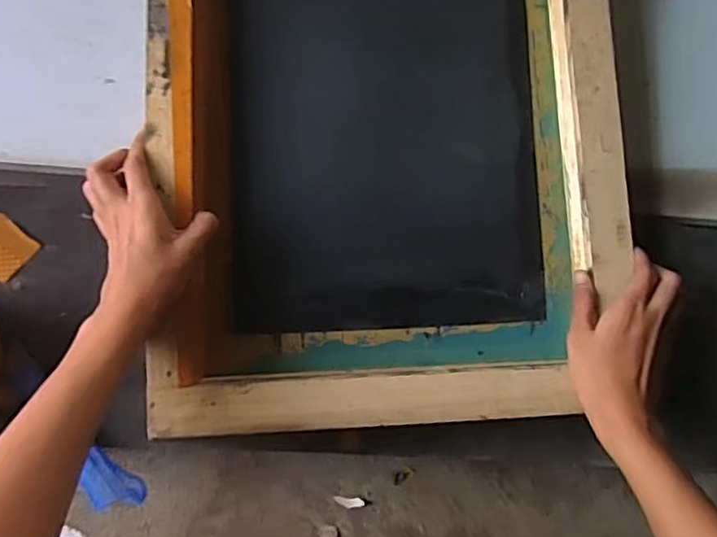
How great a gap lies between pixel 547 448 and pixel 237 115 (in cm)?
39.5

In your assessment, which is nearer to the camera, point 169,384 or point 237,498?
point 169,384

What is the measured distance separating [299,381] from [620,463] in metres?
0.226

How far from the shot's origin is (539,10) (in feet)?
1.704

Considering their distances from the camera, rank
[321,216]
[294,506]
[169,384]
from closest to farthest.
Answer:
1. [169,384]
2. [321,216]
3. [294,506]

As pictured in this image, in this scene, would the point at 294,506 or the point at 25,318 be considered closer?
the point at 25,318

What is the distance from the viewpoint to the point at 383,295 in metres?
0.498

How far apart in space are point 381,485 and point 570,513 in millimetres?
169

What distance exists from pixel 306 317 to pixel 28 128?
0.270m

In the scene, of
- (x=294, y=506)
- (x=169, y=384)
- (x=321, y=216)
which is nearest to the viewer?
(x=169, y=384)

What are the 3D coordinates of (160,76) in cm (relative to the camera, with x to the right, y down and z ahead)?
(-15.1, -14.7, 44.8)

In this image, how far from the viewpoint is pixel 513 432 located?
1.838 feet

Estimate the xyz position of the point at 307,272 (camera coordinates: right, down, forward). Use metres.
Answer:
(-0.041, 0.002, 0.494)

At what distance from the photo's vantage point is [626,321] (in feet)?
1.491

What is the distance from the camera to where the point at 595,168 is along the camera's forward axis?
0.483 meters

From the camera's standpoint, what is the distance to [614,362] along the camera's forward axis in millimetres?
450

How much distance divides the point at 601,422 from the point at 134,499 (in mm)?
336

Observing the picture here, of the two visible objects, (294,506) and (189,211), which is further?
(294,506)

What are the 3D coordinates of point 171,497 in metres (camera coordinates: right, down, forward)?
(-0.156, 0.188, 0.529)

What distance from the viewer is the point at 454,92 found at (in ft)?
1.671

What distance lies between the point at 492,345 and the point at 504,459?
11.8cm

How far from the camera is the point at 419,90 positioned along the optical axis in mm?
506

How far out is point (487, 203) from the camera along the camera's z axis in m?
0.510
